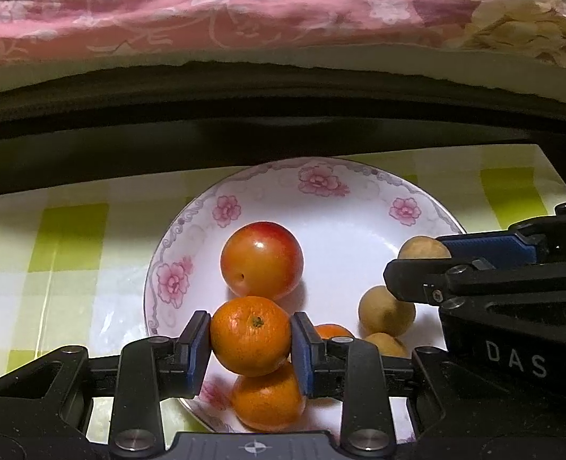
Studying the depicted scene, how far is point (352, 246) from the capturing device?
244 mm

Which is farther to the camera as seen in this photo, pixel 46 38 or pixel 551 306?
pixel 46 38

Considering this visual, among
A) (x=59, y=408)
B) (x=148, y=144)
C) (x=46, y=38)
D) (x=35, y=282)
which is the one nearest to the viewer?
(x=59, y=408)

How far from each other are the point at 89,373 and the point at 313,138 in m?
0.222

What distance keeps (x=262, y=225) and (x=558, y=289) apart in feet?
0.485

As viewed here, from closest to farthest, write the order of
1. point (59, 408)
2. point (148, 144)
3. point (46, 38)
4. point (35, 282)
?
point (59, 408) < point (46, 38) < point (35, 282) < point (148, 144)

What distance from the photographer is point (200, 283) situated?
220 mm

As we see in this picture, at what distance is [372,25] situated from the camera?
0.197 meters

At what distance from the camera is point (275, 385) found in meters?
0.156

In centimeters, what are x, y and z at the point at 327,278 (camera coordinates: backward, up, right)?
(-23.2, -2.8, 2.6)

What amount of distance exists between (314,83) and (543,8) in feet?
0.571

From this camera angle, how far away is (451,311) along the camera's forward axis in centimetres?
10.4

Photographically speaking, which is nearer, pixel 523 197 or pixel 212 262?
pixel 212 262

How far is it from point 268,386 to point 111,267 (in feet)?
0.454

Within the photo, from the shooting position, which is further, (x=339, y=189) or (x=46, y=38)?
(x=339, y=189)

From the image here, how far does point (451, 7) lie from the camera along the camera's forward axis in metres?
0.191

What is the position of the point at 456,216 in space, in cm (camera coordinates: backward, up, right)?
(-26.9, 1.0, 12.7)

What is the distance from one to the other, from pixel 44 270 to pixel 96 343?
7.0 cm

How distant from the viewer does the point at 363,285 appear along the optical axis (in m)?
0.229

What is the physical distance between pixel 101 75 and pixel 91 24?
0.063 metres

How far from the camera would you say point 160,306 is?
0.192m

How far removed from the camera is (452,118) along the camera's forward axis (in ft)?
0.879

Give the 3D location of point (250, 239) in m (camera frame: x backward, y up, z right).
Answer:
(-0.201, -0.005, -0.017)
